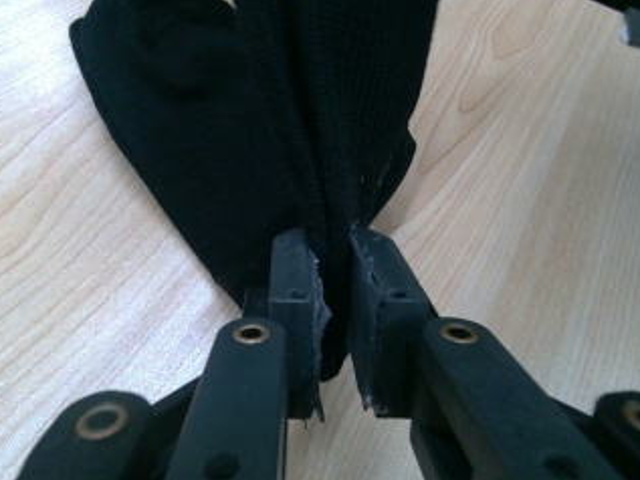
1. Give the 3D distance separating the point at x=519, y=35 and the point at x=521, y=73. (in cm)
They're about 3.9cm apart.
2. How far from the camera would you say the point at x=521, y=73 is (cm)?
Close to 24.6cm.
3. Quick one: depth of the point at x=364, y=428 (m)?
Roughly 0.126m.
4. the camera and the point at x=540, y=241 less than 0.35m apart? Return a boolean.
True
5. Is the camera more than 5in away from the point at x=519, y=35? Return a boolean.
True
